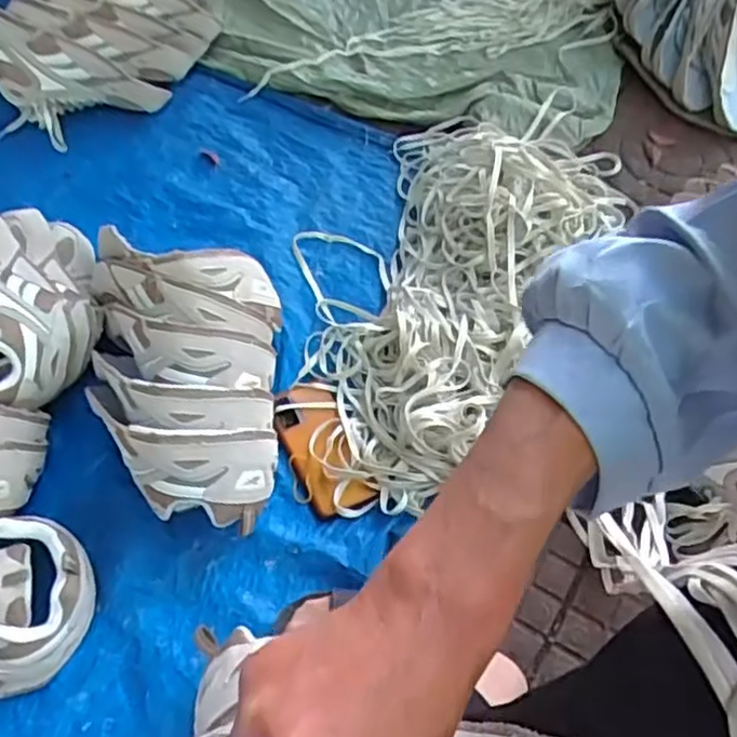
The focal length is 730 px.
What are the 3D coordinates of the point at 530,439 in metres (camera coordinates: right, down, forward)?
(0.065, 0.028, 0.290)

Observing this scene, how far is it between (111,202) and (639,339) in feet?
2.916

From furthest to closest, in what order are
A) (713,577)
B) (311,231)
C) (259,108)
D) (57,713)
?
1. (259,108)
2. (311,231)
3. (57,713)
4. (713,577)

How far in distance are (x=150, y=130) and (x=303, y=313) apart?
0.416 m

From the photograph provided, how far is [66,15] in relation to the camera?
987mm

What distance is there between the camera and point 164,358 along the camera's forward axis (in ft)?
2.337

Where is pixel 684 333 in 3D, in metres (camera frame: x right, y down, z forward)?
(0.137, -0.015, 0.315)

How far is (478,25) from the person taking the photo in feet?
4.018

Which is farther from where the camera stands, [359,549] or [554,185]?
[554,185]

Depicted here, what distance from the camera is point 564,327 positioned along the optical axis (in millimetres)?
312

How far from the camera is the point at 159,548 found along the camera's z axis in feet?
2.467

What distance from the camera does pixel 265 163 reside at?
1062mm

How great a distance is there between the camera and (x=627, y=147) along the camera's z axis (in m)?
1.090

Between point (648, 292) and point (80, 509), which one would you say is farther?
point (80, 509)

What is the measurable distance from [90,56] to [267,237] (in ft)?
1.158

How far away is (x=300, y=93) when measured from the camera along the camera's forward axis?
3.641ft

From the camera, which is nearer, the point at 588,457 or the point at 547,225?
the point at 588,457

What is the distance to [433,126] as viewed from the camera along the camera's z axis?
106.5 centimetres

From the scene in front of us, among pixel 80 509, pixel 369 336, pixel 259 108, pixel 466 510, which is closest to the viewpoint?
pixel 466 510

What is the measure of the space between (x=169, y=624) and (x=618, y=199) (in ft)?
2.563

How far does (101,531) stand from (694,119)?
3.314 feet

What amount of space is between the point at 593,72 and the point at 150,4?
662mm

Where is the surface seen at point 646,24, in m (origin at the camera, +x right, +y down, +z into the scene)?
(0.442, -0.547, 1.152)
